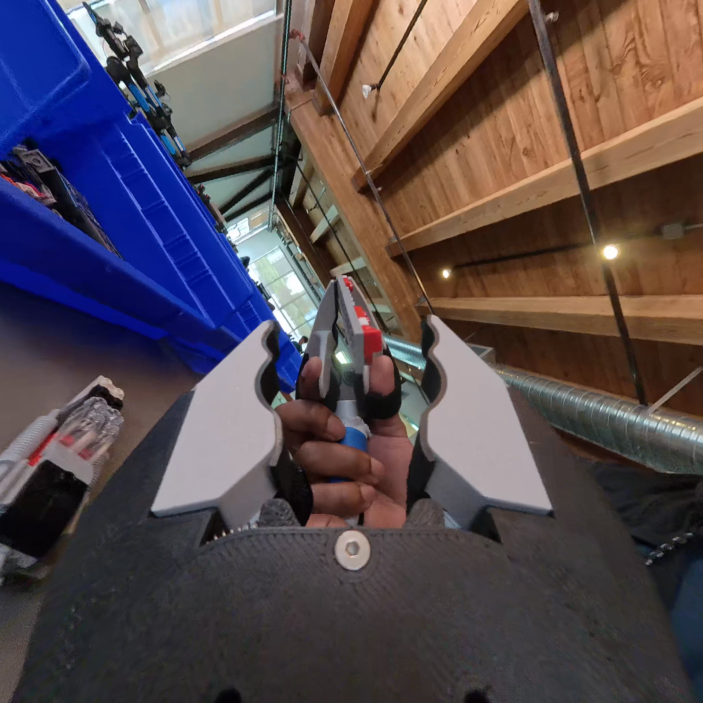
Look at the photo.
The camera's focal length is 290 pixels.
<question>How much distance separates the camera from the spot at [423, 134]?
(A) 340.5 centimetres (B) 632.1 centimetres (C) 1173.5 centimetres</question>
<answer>(A)</answer>
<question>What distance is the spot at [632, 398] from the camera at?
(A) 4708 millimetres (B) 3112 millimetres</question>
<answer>(B)</answer>
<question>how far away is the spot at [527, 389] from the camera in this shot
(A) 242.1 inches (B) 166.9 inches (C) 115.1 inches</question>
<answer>(C)</answer>
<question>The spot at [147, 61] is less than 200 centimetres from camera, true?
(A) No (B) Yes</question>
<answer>(A)</answer>
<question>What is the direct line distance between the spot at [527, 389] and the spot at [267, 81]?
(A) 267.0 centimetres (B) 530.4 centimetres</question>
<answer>(B)</answer>
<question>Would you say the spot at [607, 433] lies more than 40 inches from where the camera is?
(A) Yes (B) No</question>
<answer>(A)</answer>
